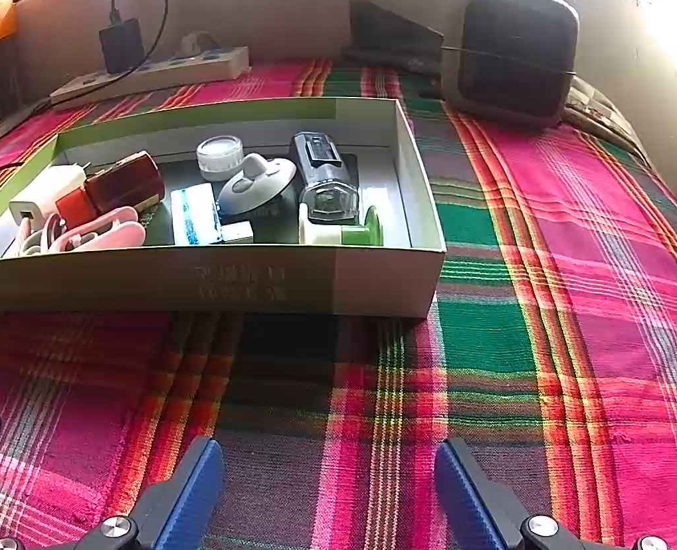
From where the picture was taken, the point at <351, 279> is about 0.143 m away.
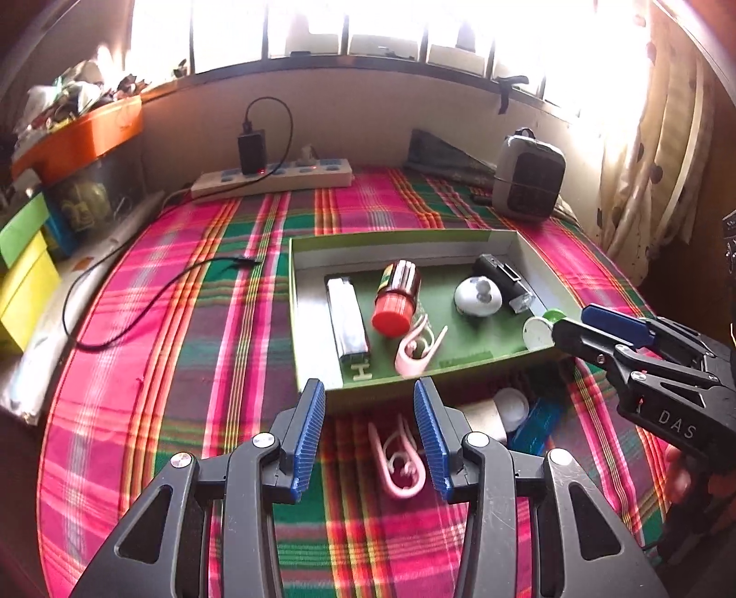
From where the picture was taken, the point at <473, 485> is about 0.064 m away.
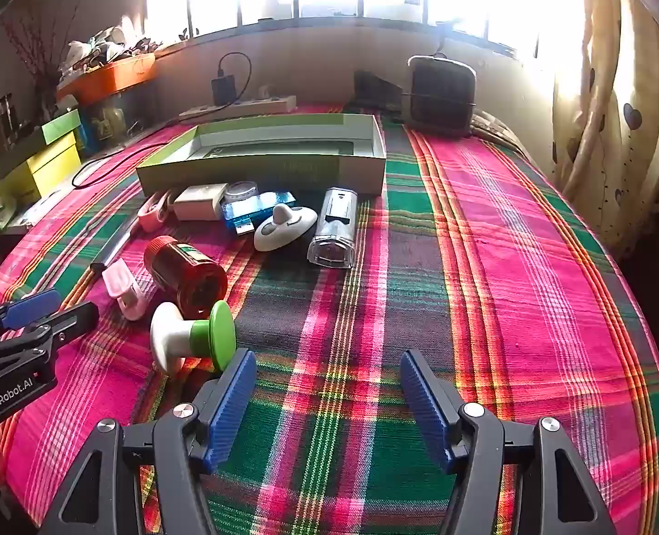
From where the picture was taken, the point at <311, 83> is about 0.537 m away.
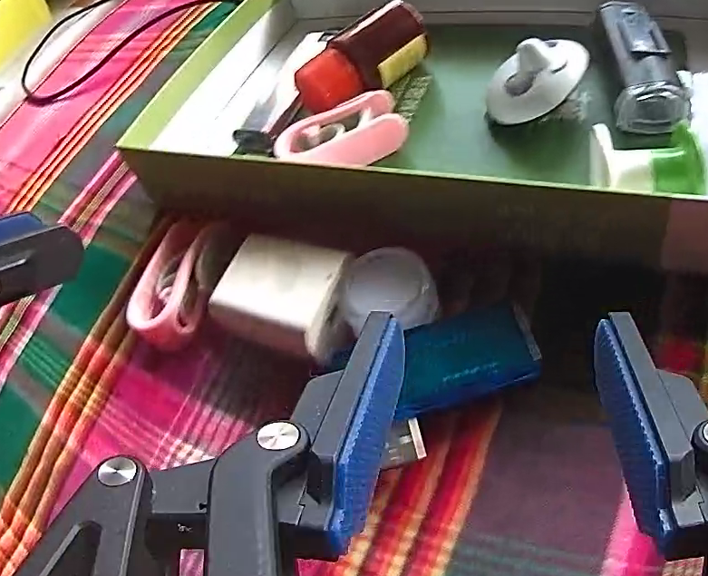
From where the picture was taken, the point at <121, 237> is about 0.236 m away.
